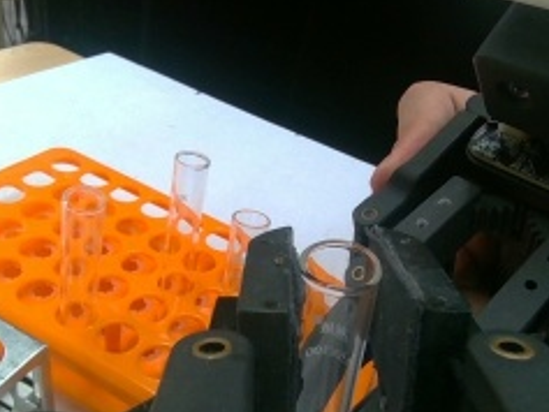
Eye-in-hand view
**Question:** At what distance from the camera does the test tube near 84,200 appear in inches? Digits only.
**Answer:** 7.2

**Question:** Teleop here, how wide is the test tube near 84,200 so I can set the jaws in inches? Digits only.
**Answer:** 0.5

